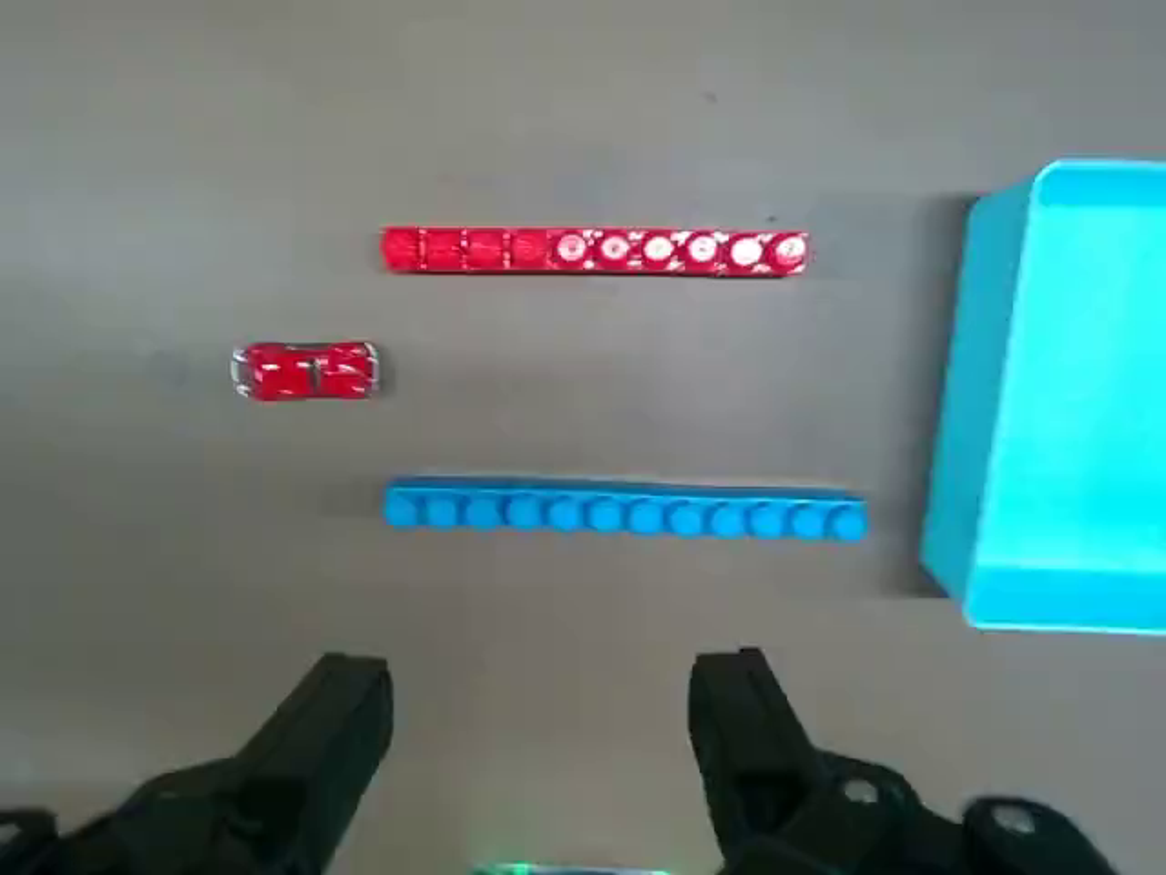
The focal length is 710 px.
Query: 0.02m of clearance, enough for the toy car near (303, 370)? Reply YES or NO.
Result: NO
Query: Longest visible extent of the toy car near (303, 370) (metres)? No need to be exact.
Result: 0.12
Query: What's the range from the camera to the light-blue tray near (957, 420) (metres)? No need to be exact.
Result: 0.54
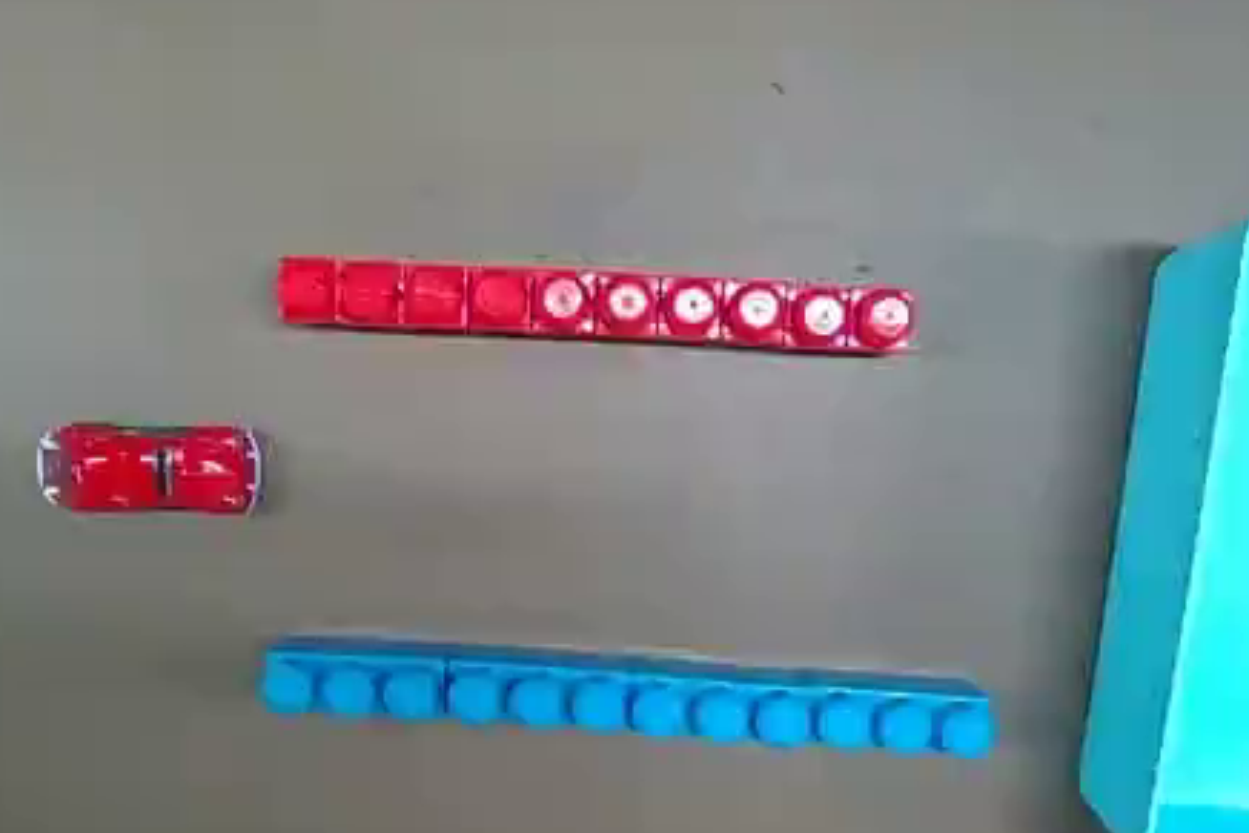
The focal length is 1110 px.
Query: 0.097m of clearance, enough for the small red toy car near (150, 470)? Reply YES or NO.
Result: YES
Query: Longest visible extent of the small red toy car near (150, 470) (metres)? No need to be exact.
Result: 0.12
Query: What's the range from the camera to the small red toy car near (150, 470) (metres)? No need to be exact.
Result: 0.56
